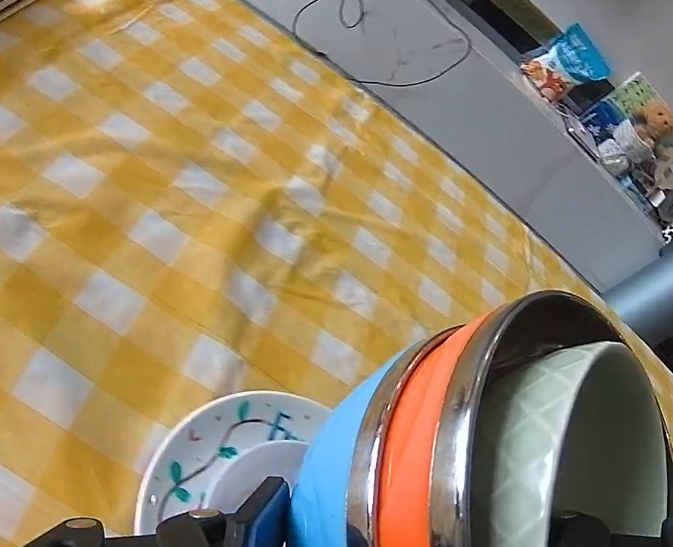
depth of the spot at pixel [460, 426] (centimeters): 10
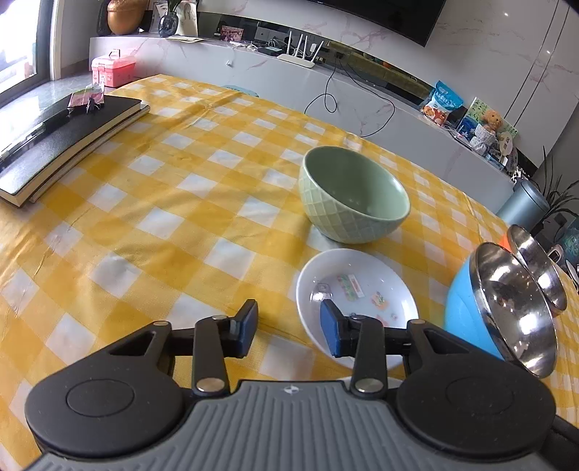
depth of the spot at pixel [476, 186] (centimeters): 132
